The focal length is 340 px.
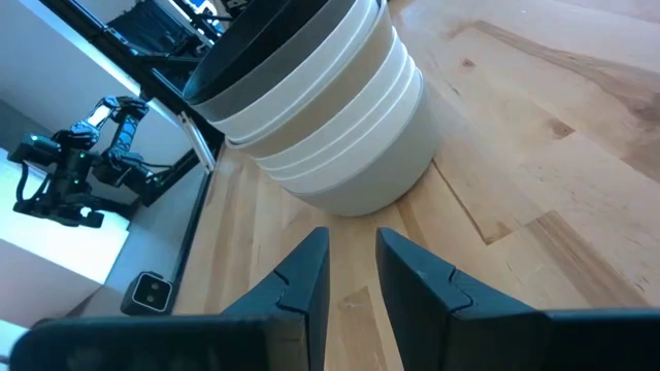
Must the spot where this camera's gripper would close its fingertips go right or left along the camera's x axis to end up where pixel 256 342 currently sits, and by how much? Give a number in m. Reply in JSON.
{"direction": "left", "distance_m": 0.018}

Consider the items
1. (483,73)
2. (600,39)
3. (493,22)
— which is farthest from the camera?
(493,22)

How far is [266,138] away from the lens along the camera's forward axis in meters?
0.221

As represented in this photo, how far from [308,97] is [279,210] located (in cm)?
23.3

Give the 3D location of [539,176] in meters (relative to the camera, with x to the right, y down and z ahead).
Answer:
(0.139, -0.005, 0.219)

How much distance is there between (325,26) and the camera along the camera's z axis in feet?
0.606

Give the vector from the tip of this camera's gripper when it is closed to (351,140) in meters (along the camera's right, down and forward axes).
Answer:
(0.004, -0.048, 0.113)

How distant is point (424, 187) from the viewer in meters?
0.281

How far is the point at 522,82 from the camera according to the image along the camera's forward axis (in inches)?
11.08

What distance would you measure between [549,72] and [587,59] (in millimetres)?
25

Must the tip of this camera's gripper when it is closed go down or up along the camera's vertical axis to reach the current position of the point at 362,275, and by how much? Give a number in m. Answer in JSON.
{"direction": "down", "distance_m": 0.054}

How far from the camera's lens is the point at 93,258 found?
9.692 ft

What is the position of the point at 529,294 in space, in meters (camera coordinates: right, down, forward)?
(0.110, 0.060, 0.182)

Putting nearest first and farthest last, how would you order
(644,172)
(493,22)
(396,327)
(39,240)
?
(396,327) < (644,172) < (493,22) < (39,240)

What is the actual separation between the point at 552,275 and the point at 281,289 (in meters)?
0.176

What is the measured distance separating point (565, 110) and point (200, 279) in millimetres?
432

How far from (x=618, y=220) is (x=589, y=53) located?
150 millimetres

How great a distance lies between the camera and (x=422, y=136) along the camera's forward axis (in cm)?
25.1

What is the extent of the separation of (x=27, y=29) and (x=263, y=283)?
392.1cm

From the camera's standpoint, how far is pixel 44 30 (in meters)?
2.802

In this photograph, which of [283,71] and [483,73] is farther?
[483,73]

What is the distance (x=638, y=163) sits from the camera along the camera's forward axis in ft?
0.611

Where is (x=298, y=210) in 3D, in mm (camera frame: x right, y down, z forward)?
(-35, 30, 386)

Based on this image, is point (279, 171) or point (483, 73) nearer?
point (279, 171)

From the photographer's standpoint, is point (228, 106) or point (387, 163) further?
point (387, 163)

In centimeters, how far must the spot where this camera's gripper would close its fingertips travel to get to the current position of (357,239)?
18.8

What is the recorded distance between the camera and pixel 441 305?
6.3 cm
